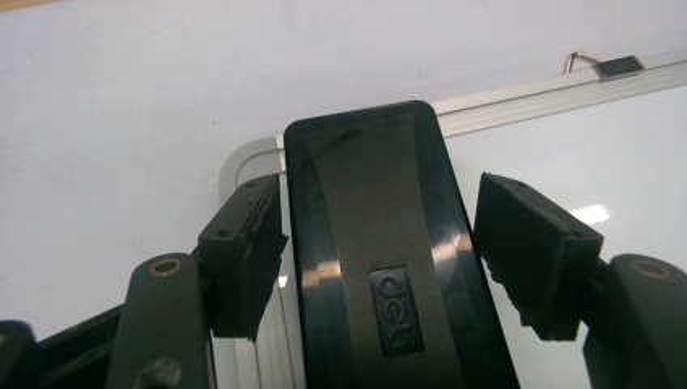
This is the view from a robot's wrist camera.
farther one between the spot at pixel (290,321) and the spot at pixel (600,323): The spot at pixel (290,321)
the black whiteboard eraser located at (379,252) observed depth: 7.9cm
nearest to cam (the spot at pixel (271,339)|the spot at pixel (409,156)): The spot at pixel (409,156)
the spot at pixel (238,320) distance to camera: 7.1cm
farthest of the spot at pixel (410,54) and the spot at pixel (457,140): The spot at pixel (410,54)
